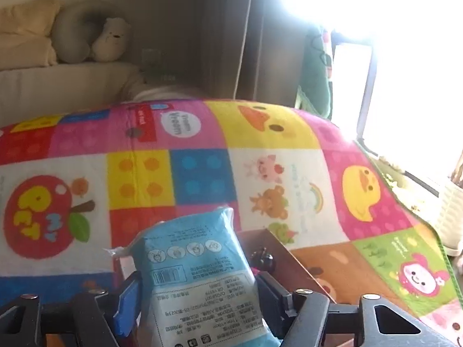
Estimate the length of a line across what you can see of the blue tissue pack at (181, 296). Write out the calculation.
True span ≈ 5.1 cm
Endpoints: (140, 306), (255, 279)
Span in pixels = √((255 − 140)² + (306 − 279)²) = 118 px
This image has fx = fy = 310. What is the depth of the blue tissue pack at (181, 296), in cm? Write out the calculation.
Distance = focal length × true span ÷ span in pixels = 310 × 5.1 ÷ 118 = 13.4 cm
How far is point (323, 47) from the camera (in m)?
1.277
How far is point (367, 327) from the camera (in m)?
0.072
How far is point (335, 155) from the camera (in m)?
0.574
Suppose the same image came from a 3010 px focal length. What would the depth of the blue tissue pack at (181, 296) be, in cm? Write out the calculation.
Distance = focal length × true span ÷ span in pixels = 3010 × 5.1 ÷ 118 = 130.1 cm
